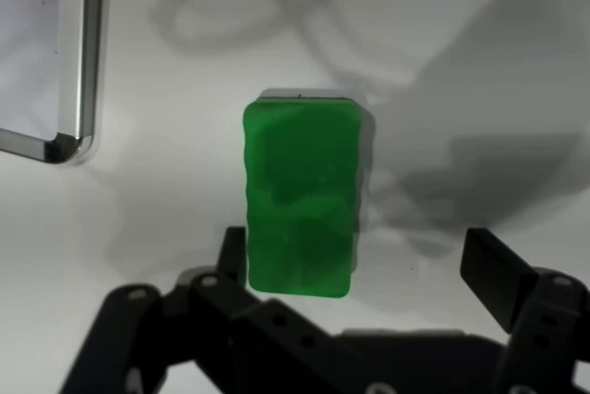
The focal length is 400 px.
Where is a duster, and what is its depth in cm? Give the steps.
Position in the image: (302, 201)
Endpoints: (247, 196), (357, 198)
Size in pixels = sqrt((357 - 247)^2 + (198 - 196)^2) = 110 px
True size: about 5.5 cm
Distance from the camera = focal length * true size / size in pixels = 400 * 5.5 / 110 = 20.0 cm
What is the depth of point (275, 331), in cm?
8.7
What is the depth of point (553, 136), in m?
0.19
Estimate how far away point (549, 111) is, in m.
0.18
